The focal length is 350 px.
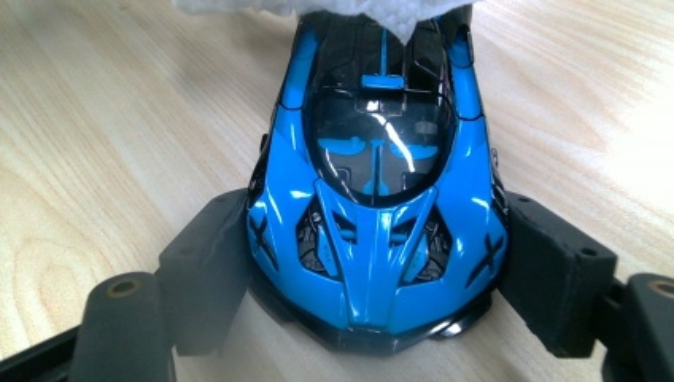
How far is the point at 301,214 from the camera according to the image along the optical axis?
0.088 metres

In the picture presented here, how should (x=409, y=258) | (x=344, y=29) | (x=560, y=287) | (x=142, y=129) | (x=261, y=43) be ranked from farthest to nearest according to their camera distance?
(x=261, y=43) → (x=142, y=129) → (x=344, y=29) → (x=409, y=258) → (x=560, y=287)

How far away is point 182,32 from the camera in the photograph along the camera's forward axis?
0.162 m

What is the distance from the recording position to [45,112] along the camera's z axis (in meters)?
0.137

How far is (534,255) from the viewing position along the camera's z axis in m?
0.070

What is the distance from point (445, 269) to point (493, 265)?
0.011 m

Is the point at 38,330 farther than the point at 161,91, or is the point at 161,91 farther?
the point at 161,91

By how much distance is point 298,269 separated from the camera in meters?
0.084

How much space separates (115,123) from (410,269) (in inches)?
4.87

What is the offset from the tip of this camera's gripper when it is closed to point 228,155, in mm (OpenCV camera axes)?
(-48, -19, 13)

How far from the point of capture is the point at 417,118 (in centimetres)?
9.6

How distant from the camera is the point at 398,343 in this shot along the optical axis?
0.081 meters

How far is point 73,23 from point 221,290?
0.176 meters

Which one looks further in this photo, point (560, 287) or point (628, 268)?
point (628, 268)

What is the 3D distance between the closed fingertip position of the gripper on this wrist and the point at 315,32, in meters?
0.064

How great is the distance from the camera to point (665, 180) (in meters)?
0.118

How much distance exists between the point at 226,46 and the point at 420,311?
0.139 meters

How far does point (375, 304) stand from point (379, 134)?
0.147ft

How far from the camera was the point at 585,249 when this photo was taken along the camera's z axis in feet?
0.207

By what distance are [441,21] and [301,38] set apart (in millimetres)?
48

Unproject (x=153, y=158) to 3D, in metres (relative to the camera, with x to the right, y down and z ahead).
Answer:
(-0.066, -0.012, 0.125)

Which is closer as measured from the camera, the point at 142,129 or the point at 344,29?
the point at 344,29

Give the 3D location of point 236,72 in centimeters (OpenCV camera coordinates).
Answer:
(-4.3, -5.0, 14.7)

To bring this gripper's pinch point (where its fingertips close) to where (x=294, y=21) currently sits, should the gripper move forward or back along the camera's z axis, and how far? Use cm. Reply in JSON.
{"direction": "forward", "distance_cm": 5.2}

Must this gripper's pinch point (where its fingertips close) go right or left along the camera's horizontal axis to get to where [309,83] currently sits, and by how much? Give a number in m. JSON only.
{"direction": "left", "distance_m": 0.017}

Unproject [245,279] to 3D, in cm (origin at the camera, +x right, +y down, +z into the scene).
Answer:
(-2.1, 2.1, 8.0)

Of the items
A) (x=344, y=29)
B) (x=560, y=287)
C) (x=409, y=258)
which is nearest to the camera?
(x=560, y=287)
